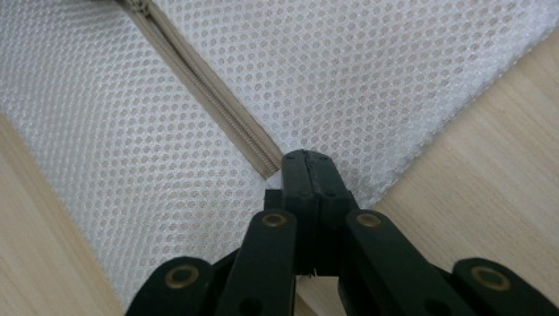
How much distance separates the camera from the surface at (133, 58) in inches? Tell me briefly.
5.1 inches from the camera.
Please tell me the depth of the surface at (421, 127) as seen from the camera. Give it in inches. Tell me briefly.
4.3 inches, roughly.
How much is the distance from the surface at (421, 127) to the surface at (203, 20) in inches? Tell me briefly.
Straight line: 4.0 inches.
What distance separates the surface at (203, 20) from the camera in inches? Answer in a sentence.
It's roughly 5.0 inches from the lens.
